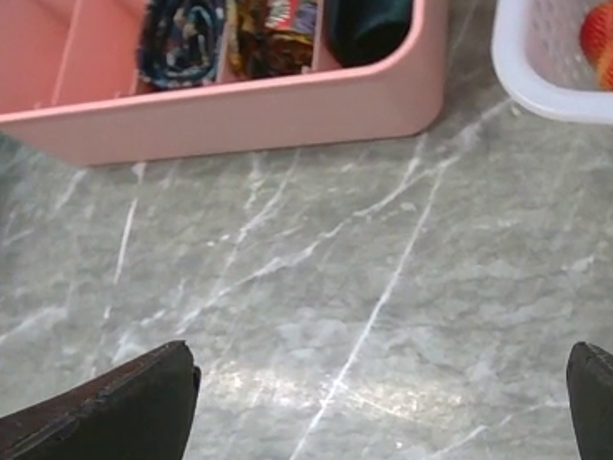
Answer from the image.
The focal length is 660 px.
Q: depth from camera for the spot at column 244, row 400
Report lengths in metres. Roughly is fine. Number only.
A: 0.39
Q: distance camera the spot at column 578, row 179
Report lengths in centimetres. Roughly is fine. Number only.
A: 35
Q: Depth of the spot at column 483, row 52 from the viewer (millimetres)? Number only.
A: 400
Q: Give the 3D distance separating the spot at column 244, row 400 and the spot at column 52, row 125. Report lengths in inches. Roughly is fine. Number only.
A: 8
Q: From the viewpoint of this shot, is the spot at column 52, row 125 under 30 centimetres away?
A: No.
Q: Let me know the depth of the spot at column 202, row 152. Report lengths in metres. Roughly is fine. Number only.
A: 0.46
